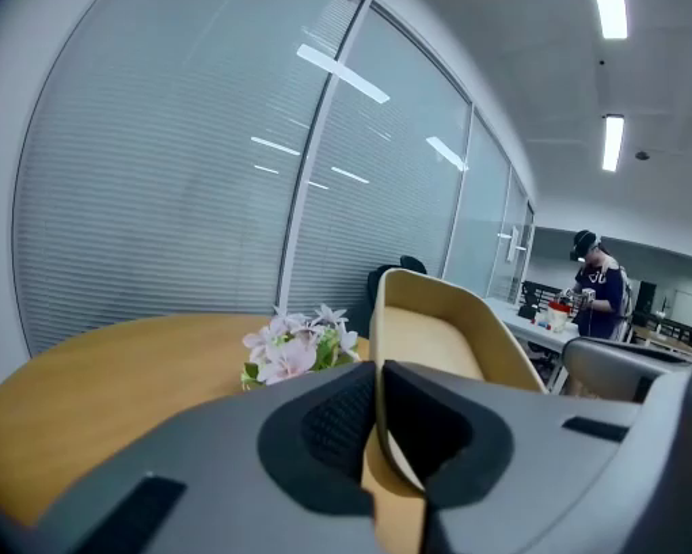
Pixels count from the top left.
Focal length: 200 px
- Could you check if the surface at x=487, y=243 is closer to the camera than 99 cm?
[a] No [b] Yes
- [a] No
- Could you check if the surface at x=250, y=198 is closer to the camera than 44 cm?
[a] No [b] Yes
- [a] No
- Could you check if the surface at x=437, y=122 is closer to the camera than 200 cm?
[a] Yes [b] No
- [a] Yes
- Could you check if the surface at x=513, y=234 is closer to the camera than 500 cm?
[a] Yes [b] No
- [a] Yes
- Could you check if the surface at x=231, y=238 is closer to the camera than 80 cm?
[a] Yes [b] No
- [a] Yes
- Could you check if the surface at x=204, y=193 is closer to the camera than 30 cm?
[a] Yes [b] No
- [b] No
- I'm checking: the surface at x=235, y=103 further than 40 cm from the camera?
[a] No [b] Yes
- [b] Yes
